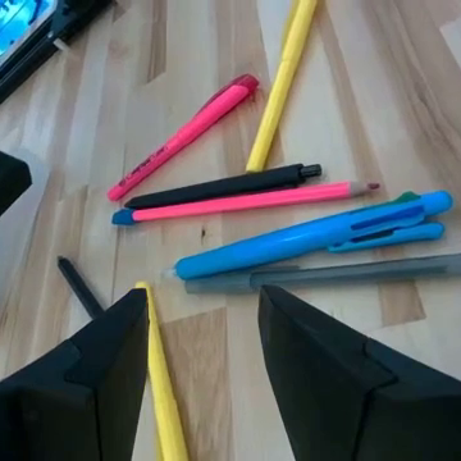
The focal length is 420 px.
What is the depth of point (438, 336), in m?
0.148
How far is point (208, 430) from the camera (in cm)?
19.2
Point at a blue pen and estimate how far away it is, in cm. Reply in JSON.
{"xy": [384, 224], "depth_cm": 16.8}
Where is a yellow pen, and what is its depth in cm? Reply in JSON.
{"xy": [259, 164], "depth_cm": 23.3}
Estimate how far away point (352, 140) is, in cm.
20.5
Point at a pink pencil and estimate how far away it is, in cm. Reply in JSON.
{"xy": [347, 190], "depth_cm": 19.2}
